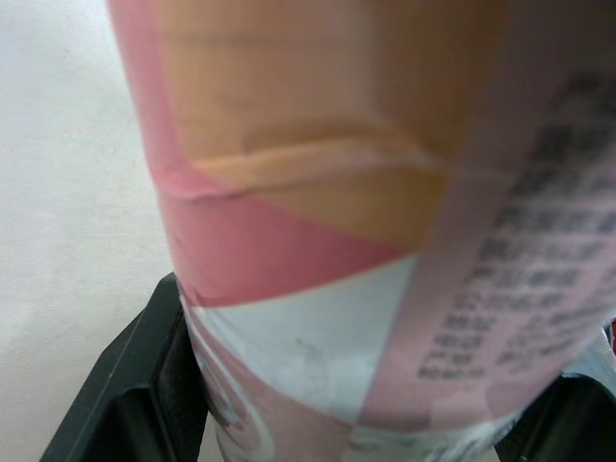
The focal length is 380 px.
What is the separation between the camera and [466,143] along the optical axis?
4.1 cm

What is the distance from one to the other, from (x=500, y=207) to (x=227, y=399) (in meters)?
0.05

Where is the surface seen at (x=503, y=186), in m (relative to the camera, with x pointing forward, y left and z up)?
(0.043, -0.022, 0.005)

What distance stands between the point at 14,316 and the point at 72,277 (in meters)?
0.01

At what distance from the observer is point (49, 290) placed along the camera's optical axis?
9.9cm

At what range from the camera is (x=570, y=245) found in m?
0.05

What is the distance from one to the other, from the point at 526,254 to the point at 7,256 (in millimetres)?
119

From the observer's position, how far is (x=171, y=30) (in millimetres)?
50

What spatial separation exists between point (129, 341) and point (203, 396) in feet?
0.06

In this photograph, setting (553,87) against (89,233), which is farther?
(89,233)

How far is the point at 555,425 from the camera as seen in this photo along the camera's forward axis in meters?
0.06

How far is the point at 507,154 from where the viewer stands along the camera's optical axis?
0.04 meters

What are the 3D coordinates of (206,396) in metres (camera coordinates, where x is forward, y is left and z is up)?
(0.070, 0.019, -0.031)

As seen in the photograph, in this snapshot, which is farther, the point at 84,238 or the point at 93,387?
the point at 84,238

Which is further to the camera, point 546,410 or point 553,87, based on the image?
point 546,410

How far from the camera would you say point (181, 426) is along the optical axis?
0.07 meters

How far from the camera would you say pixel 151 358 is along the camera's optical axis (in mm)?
60

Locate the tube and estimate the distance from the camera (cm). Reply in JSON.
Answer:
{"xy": [318, 193], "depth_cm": 4.6}
